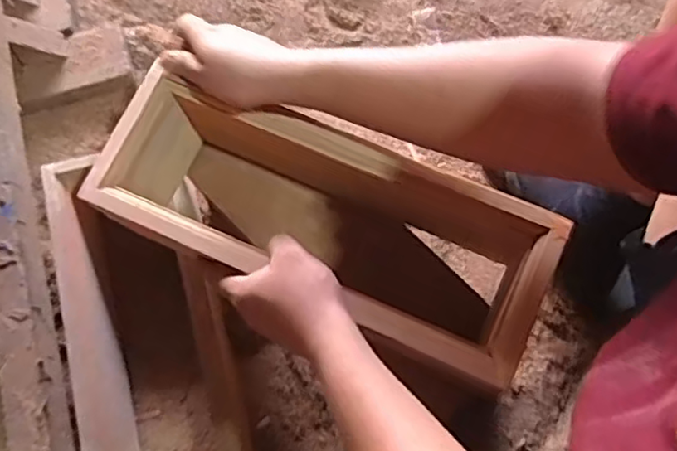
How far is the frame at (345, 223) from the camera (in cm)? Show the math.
Edges: (109, 136), (538, 307)
True size ~ 43.0 cm
Size in pixels = sqrt((538 - 109)**2 + (307 - 136)**2) = 462 px
Focal length ~ 610 px
Depth = focal length * true size / size in pixels = 610 * 43.0 / 462 = 56.8 cm
